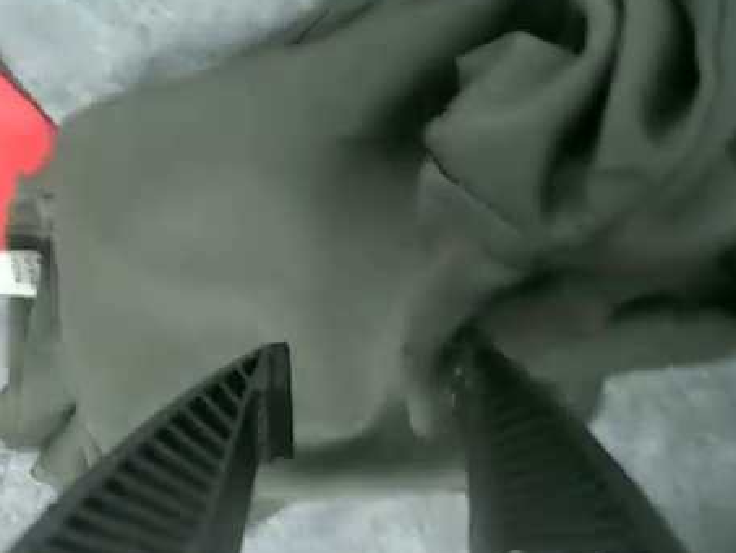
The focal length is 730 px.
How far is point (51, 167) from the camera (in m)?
0.229
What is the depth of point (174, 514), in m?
0.090
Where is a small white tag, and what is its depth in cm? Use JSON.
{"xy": [15, 274], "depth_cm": 25.4}
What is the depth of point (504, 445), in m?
0.101
